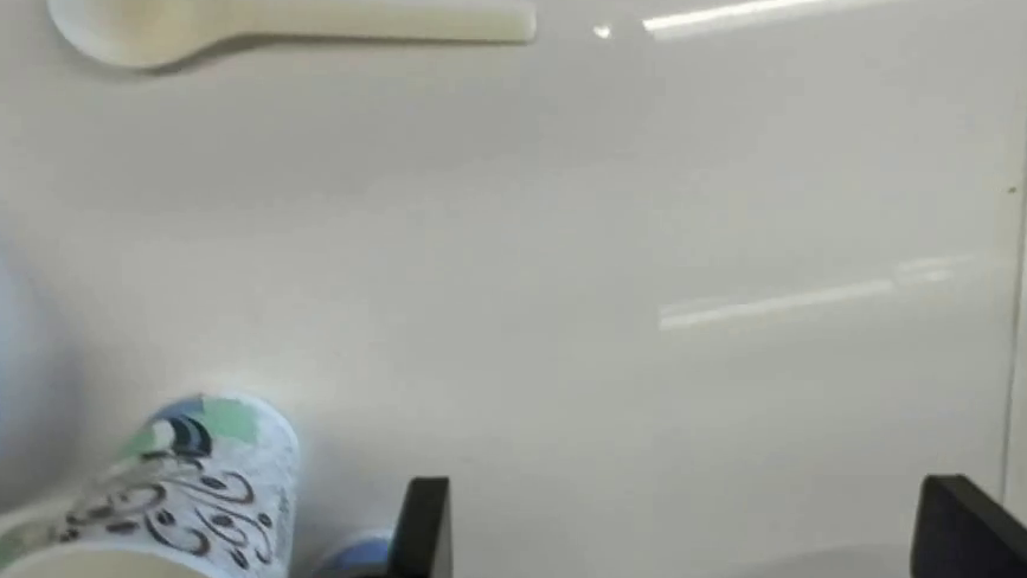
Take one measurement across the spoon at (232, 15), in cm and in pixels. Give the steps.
Real span: about 14.9 cm
Edges: (51, 15), (534, 15)
Span in pixels = 534 - 51 = 483 px
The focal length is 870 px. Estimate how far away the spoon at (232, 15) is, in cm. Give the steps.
Distance = focal length * real span / span in pixels = 870 * 14.9 / 483 = 26.8 cm
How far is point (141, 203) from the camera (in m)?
0.305
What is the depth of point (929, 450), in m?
0.381
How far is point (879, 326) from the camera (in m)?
0.349
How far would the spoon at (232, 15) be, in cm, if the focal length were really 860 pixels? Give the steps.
Distance = focal length * real span / span in pixels = 860 * 14.9 / 483 = 26.5 cm
